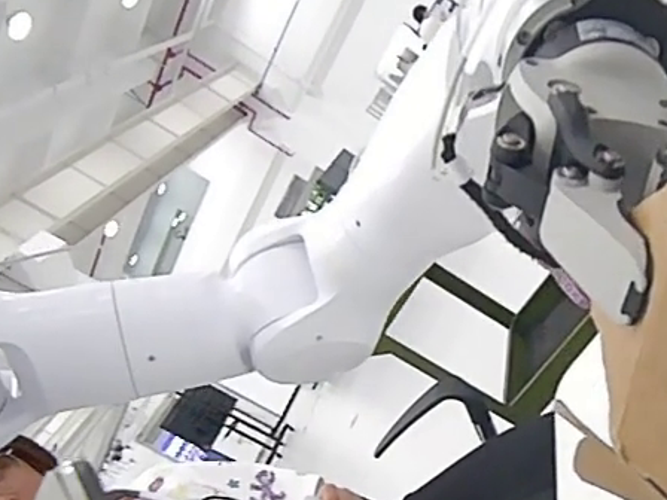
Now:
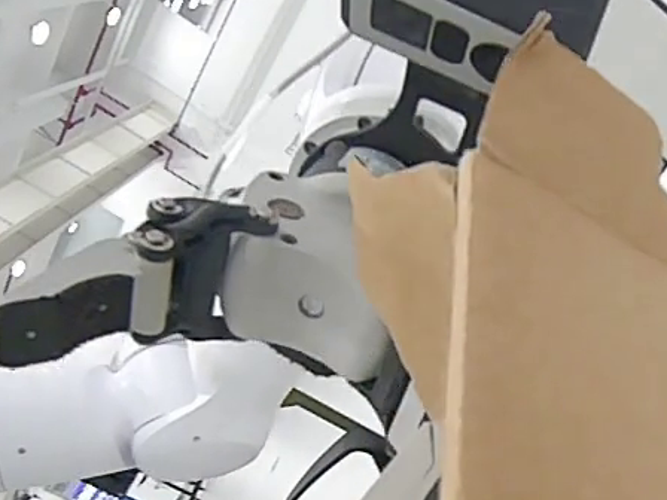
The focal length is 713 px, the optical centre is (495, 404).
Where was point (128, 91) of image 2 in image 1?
[214, 53]
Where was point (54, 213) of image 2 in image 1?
[144, 175]
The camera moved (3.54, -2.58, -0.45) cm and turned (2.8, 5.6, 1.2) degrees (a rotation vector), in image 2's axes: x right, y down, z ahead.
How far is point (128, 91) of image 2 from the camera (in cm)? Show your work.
Match in image 1: (214, 53)
Lens distortion: small
Without the rotation = (214, 53) rotated by (-2.8, -5.6, -1.2) degrees = (130, 88)
Parallax in y = 88 − 91 = -3 px, too small to triangulate
Depth by eye ≈ 598.2 cm
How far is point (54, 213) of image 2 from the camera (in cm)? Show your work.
Match in image 1: (144, 175)
Lens distortion: too large to triangulate
Depth by eye ≈ 548.3 cm
